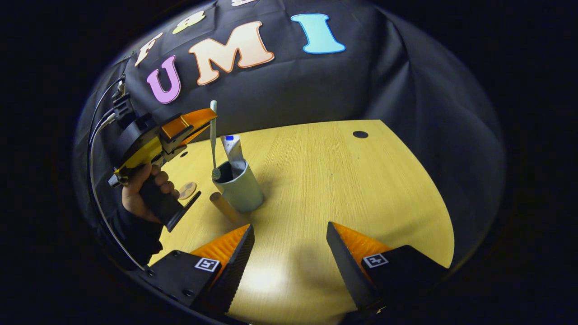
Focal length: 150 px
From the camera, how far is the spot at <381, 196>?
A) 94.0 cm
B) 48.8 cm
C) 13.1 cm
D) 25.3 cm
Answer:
D) 25.3 cm
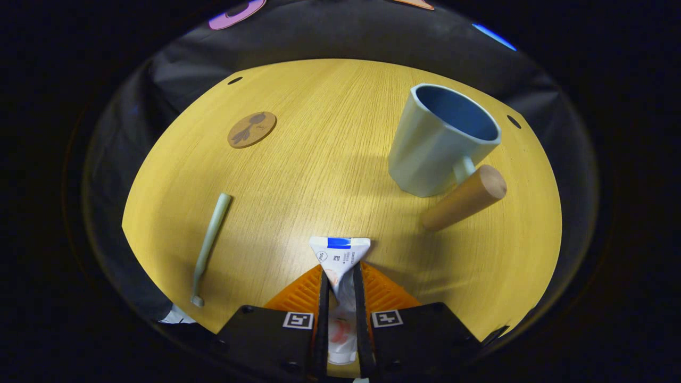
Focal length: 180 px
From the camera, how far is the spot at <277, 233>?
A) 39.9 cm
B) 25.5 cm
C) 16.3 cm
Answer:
C) 16.3 cm
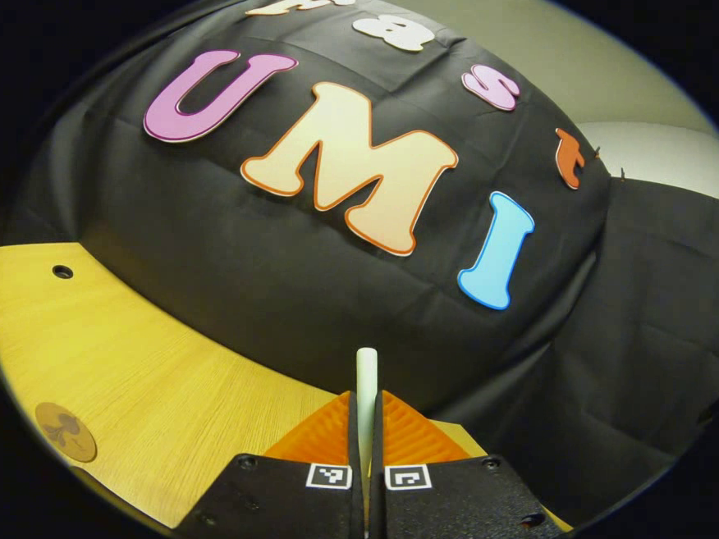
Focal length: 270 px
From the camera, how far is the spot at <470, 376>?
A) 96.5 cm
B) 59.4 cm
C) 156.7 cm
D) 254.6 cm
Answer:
B) 59.4 cm
